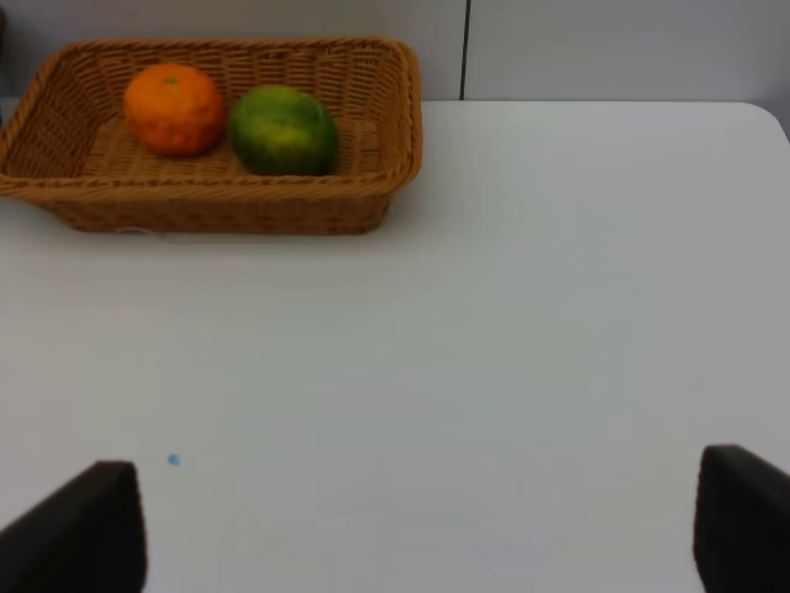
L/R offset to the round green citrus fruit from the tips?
79mm left
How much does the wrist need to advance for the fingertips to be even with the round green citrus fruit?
433mm
